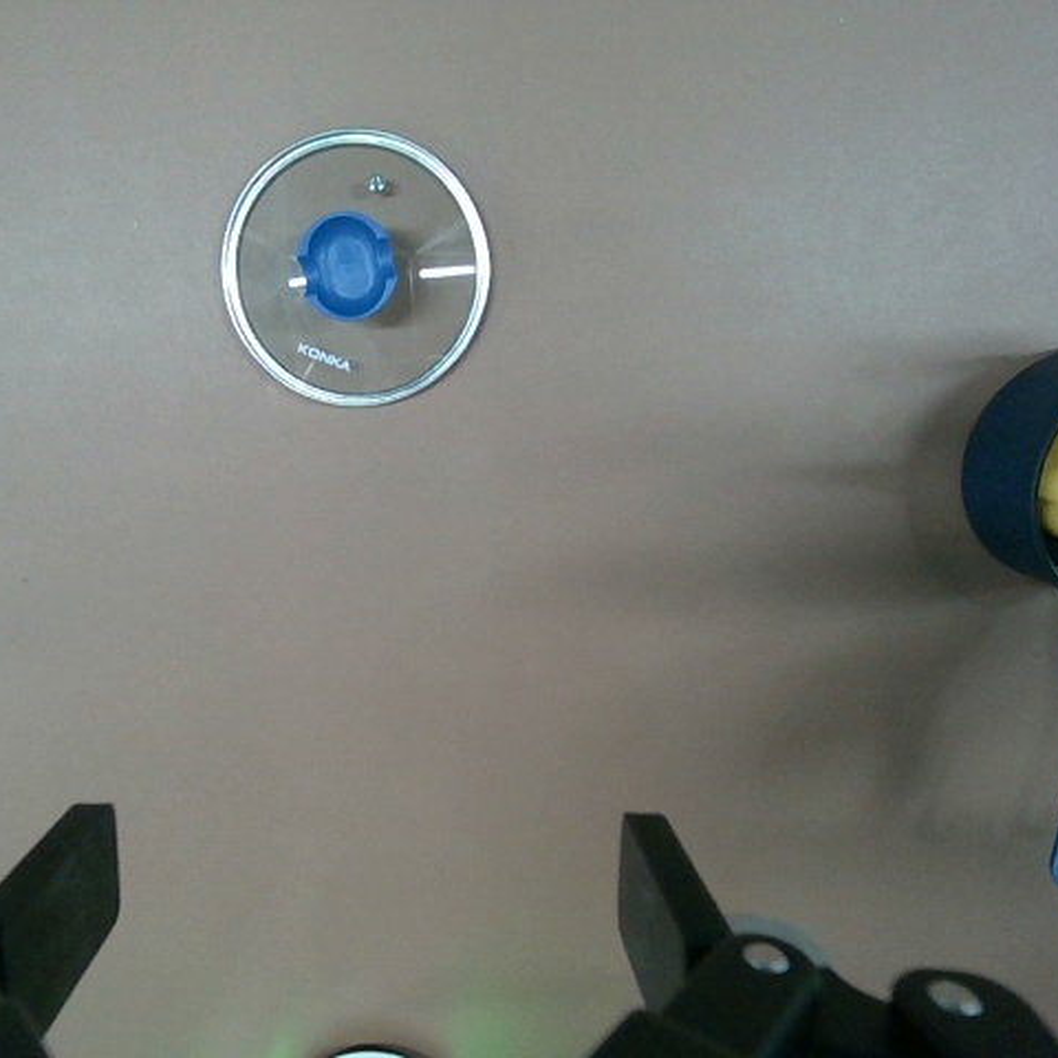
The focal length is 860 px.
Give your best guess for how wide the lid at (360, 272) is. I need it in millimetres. 170
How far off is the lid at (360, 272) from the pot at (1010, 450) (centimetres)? 40.8
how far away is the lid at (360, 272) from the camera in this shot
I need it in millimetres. 505
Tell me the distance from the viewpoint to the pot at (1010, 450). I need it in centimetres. 51.5
